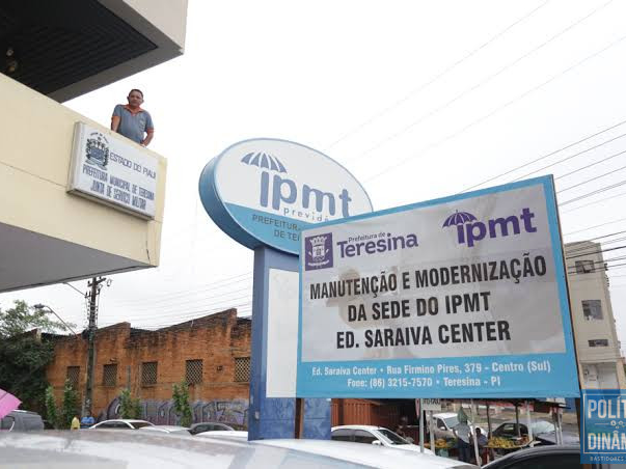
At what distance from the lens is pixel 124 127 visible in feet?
27.5

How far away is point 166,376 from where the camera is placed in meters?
27.2

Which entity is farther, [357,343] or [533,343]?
[357,343]

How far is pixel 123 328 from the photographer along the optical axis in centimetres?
3043

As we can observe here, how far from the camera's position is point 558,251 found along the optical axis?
13.2ft

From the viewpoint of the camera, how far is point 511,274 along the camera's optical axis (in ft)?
13.9

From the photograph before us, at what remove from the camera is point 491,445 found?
570 inches

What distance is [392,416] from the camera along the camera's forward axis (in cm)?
2352

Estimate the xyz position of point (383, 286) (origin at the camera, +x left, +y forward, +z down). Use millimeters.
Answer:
(-639, 4914, 475)

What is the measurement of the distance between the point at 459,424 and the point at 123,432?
68.2 feet

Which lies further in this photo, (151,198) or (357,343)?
(151,198)

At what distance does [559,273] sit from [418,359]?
4.29 feet

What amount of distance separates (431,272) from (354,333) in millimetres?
923

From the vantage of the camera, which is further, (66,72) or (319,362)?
(66,72)

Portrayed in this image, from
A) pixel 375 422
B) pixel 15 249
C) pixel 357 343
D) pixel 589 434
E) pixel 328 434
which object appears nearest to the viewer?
pixel 589 434

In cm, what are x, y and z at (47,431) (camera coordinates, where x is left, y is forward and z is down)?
(120, 246, 89)

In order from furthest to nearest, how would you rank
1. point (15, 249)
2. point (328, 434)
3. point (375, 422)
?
point (375, 422)
point (328, 434)
point (15, 249)

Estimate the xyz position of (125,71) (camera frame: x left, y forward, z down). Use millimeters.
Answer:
(3256, 9444, -2834)

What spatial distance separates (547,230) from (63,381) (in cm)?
3468

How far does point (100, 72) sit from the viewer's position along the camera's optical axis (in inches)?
383

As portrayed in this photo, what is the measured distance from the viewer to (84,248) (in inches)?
290

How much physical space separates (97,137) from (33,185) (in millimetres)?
1214

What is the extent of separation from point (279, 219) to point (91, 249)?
289 cm
